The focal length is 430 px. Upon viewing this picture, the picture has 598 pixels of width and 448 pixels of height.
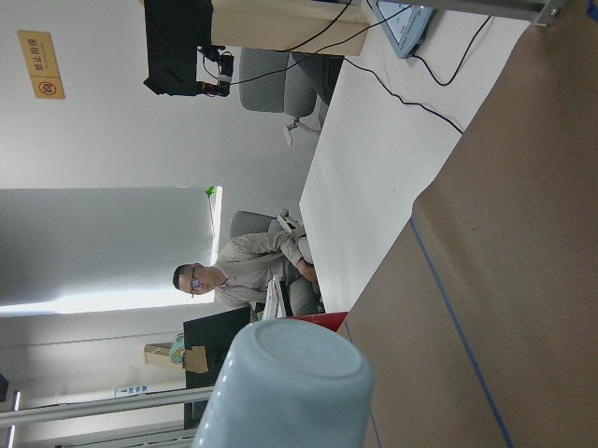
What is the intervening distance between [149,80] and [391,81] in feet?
2.02

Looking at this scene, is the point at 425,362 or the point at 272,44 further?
the point at 272,44

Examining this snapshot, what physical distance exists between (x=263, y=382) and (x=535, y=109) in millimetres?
468

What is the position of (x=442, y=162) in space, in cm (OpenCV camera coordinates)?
(27.3, -11.5, 82.8)

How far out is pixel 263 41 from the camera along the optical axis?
1091 millimetres

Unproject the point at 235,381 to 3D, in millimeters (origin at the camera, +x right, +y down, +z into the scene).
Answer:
(-24, 59, 160)

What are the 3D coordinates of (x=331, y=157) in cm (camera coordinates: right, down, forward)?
(10.1, -21.2, 140.3)

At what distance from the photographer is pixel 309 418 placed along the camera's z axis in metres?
0.15

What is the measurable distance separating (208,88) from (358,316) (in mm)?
776

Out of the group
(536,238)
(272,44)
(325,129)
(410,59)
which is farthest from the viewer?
(325,129)

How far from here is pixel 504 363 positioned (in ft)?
1.78

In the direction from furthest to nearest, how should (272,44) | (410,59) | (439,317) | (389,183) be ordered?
1. (272,44)
2. (389,183)
3. (410,59)
4. (439,317)

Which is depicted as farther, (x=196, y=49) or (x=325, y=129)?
(x=325, y=129)

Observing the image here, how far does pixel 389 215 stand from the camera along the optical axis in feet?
3.41

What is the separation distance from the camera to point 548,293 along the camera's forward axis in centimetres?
47.4

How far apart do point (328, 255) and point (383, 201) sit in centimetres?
43.3

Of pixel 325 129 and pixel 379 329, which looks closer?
pixel 379 329

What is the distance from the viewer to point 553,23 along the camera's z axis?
45.0 cm

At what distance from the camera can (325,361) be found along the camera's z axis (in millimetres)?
170

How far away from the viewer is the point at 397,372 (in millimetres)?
813

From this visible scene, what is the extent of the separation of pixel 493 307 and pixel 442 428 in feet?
0.81

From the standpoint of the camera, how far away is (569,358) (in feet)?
1.49

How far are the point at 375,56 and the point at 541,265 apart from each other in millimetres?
764
